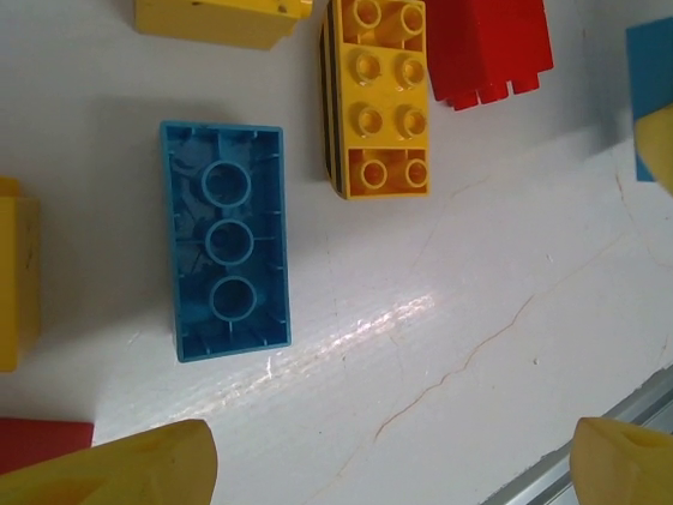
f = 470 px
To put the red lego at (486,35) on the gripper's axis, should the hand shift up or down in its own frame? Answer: Go up.
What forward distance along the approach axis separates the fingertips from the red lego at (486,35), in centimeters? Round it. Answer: I'd say 10cm.
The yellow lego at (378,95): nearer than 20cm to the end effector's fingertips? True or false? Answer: true
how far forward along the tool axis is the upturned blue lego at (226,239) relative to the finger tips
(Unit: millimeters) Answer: That'd be 54mm.
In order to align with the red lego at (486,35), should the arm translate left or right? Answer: Right!
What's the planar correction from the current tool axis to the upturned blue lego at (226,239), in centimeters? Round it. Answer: Go 5cm to the left and 2cm up.
